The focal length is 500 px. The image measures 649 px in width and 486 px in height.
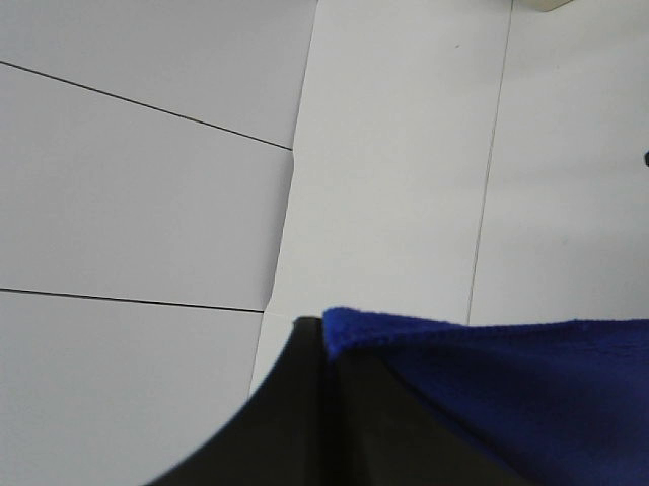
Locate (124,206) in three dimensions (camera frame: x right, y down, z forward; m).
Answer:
(-0.393, -0.030, 0.996)

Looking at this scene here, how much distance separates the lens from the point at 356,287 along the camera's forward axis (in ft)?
3.015

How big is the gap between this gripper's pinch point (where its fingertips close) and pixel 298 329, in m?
0.017

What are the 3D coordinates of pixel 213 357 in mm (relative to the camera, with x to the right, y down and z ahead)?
(-239, 299, 1097)

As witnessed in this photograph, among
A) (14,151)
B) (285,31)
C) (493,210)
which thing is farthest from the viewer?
(285,31)

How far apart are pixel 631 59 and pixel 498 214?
23.8 cm

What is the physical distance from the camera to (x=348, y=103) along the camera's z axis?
1052 millimetres

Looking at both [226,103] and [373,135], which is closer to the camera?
[373,135]

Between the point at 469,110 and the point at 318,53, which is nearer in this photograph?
the point at 469,110

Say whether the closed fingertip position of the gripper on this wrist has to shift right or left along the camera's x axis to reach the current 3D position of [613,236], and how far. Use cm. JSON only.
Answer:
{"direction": "right", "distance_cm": 32.3}

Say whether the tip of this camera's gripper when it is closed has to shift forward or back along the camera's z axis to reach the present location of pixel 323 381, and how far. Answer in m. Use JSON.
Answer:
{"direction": "back", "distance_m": 0.020}

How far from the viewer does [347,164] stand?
39.98 inches

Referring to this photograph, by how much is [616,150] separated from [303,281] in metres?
0.656

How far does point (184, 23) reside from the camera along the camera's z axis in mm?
1061

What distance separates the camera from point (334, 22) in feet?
3.816

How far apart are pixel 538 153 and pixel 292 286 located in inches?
24.18

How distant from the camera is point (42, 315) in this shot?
0.911 meters

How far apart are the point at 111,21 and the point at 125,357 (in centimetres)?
65.8

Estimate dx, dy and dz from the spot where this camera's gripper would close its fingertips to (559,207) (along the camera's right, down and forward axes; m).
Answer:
(0.292, -0.049, 0.501)

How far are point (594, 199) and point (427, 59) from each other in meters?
0.406

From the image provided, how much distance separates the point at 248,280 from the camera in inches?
45.17

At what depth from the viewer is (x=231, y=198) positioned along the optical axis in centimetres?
112.5

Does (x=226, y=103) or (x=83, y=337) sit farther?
(x=226, y=103)

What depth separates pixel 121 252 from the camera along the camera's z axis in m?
0.993

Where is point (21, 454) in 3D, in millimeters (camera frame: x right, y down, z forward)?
(-534, 414, 893)

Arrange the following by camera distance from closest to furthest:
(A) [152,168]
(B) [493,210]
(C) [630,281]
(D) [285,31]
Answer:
(C) [630,281], (B) [493,210], (A) [152,168], (D) [285,31]

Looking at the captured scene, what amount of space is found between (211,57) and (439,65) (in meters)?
0.515
